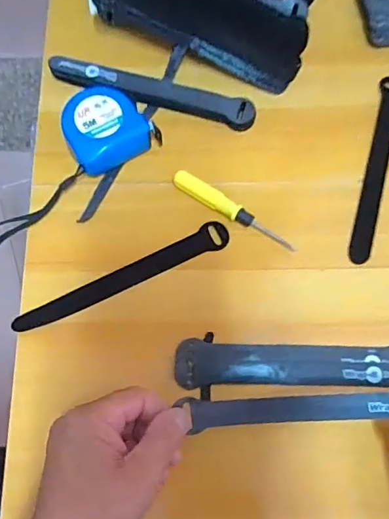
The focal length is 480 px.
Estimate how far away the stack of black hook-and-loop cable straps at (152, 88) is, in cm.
45.8
